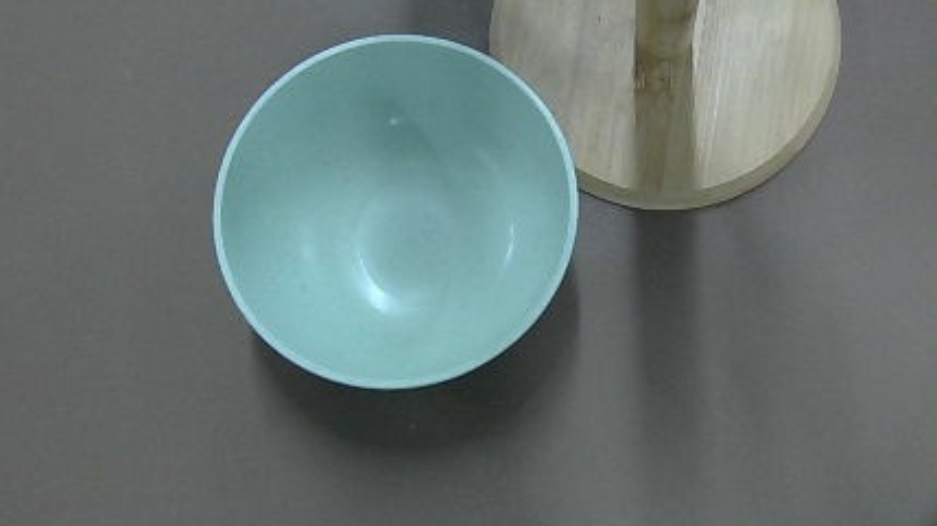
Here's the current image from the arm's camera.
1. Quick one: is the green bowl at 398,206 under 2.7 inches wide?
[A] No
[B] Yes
A
